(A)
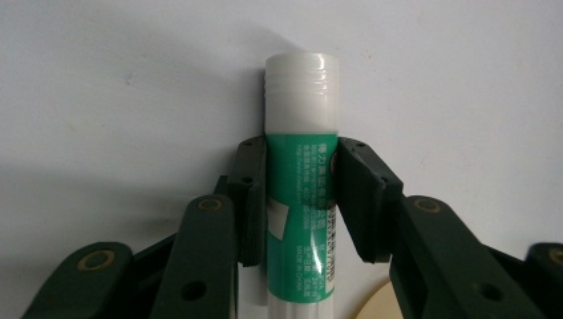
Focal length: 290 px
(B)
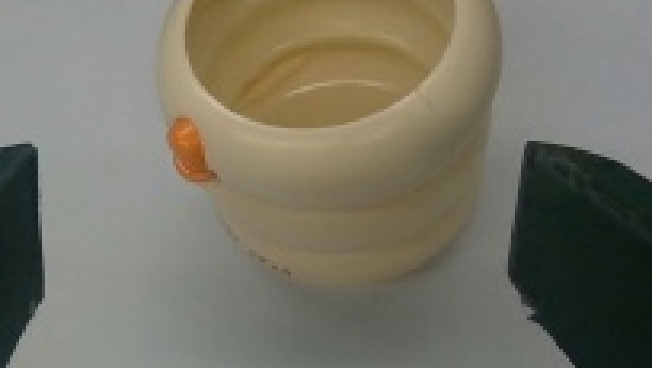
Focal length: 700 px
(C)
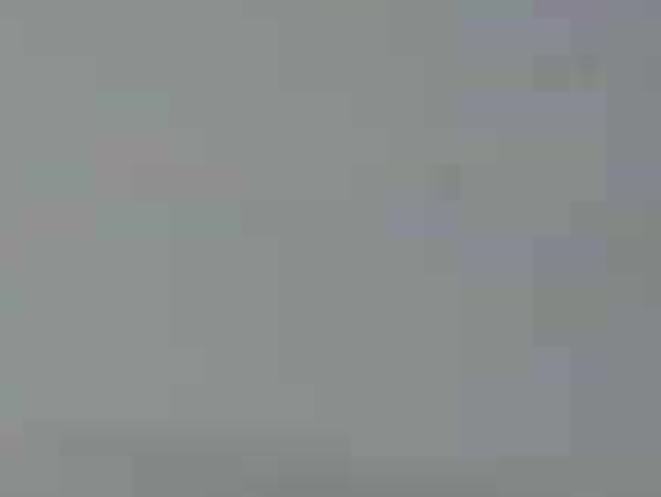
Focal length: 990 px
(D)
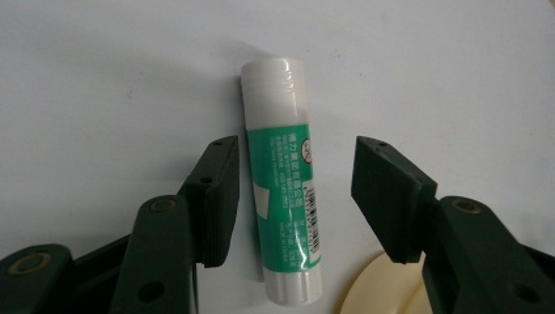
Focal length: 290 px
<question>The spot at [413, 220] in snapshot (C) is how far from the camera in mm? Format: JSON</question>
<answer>{"result_mm": 244}</answer>
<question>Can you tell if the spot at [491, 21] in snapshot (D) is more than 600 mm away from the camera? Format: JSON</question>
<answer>{"result": false}</answer>
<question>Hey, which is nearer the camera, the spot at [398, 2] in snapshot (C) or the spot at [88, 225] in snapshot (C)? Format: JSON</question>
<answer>{"result": "spot at [88, 225] in snapshot (C)"}</answer>
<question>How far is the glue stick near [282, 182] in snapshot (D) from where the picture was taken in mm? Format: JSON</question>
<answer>{"result_mm": 110}</answer>
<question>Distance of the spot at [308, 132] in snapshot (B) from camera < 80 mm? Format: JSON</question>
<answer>{"result": false}</answer>
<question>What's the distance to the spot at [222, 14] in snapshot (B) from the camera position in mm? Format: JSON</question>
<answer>{"result_mm": 227}</answer>
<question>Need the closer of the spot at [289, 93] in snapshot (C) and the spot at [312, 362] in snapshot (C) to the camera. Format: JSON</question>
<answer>{"result": "spot at [312, 362] in snapshot (C)"}</answer>
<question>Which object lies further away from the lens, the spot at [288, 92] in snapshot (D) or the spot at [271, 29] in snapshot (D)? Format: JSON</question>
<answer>{"result": "spot at [271, 29] in snapshot (D)"}</answer>
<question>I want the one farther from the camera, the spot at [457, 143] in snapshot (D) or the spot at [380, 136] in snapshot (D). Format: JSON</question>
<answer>{"result": "spot at [457, 143] in snapshot (D)"}</answer>
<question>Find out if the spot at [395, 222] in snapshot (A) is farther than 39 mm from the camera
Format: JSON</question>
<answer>{"result": true}</answer>
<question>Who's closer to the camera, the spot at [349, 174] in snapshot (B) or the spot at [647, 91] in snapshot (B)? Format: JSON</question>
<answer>{"result": "spot at [349, 174] in snapshot (B)"}</answer>
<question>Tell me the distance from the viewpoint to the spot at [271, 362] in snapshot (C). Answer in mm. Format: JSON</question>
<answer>{"result_mm": 216}</answer>
